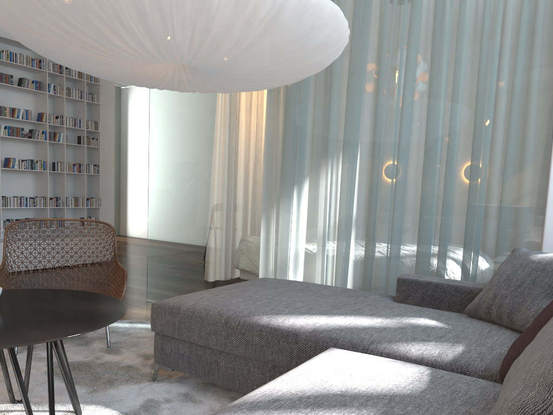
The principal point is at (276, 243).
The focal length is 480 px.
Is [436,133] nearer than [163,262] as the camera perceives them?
Yes

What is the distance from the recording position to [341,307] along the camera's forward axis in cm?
218

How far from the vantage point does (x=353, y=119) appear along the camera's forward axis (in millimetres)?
2898

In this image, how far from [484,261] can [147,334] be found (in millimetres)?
2069

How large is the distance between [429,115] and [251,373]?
1.71 meters

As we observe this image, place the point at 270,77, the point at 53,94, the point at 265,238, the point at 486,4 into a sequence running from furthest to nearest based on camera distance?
1. the point at 53,94
2. the point at 265,238
3. the point at 486,4
4. the point at 270,77

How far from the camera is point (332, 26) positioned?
1784mm

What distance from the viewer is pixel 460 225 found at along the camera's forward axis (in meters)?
2.60

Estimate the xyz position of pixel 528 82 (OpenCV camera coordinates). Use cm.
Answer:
(126, -80, 238)

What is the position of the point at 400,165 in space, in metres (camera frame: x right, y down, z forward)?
(0.72, -0.45, 2.76)

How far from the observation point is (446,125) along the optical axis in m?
2.61

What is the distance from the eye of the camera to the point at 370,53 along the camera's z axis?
2.81 metres

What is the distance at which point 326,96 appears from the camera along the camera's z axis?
2.99 m

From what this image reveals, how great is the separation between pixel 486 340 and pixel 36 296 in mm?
1813

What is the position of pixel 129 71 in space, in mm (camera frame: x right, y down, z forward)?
(-639, -748, 2073)

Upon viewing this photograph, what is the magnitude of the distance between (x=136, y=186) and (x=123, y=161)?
1.92ft

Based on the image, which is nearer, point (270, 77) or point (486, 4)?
point (270, 77)

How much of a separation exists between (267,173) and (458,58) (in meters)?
1.36

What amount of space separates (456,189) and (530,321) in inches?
38.7

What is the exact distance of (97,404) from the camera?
6.77 ft

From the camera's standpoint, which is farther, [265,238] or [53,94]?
[53,94]

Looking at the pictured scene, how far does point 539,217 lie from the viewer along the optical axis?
239 cm

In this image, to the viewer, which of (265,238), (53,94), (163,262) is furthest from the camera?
(53,94)
